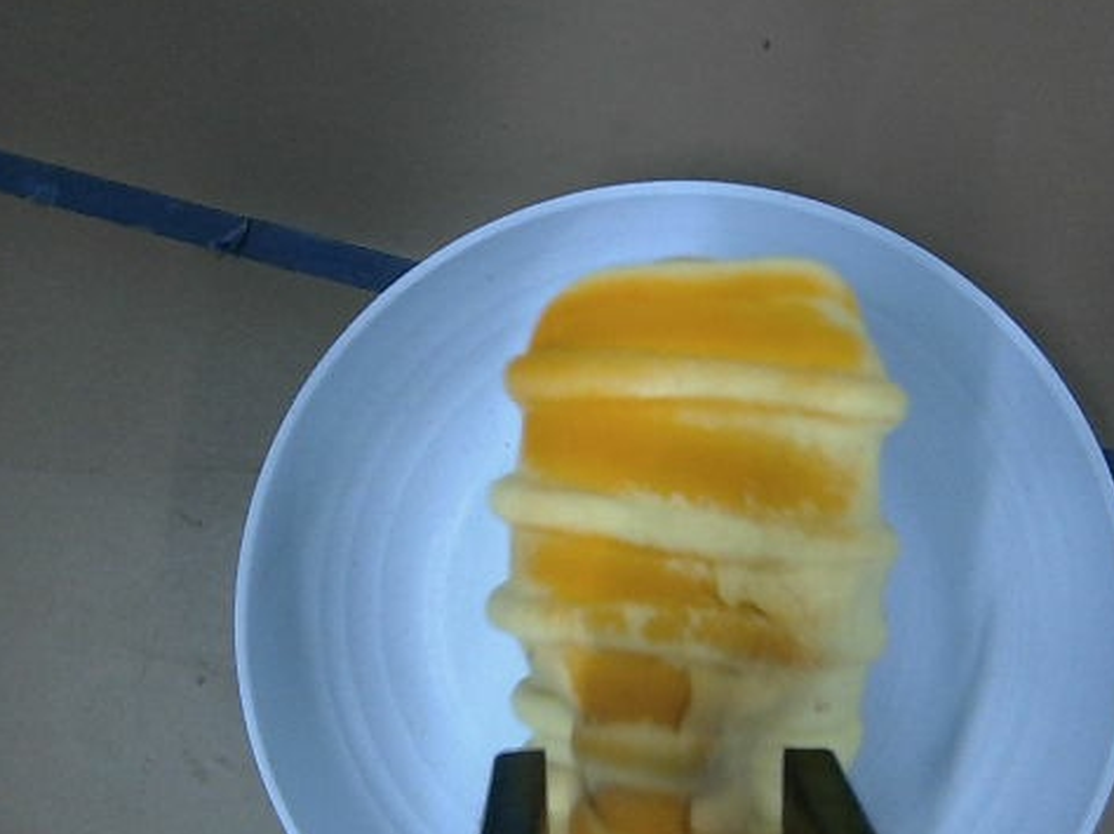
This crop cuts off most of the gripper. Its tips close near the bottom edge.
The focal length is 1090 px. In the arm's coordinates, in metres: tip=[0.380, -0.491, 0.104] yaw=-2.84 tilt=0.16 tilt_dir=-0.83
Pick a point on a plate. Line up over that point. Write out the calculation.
Plate: pixel (377, 673)
Going straight down, the gripper lands at: (663, 805)
Gap right in the image ≈ -0.069 m
Gap up in the image ≈ 0.001 m
Image right, in the arm's axes = (cos(yaw), sin(yaw)) = (cos(-2.84), sin(-2.84)) = (-0.955, -0.297)
Image up, in the arm's axes = (-sin(yaw), cos(yaw)) = (0.297, -0.955)
Move = gap right × image right + gap up × image up = -0.069 × (-0.955, -0.297) + 0.001 × (0.297, -0.955) = (0.066, 0.020) m
Goal = tip + move = (0.380, -0.491) + (0.066, 0.020) = (0.446, -0.471) m
Distance to move = √(0.066² + 0.020²) = 0.069 m
Lined up to begin with (within 0.02 m)? 0.069 ≥ 0.02, so no
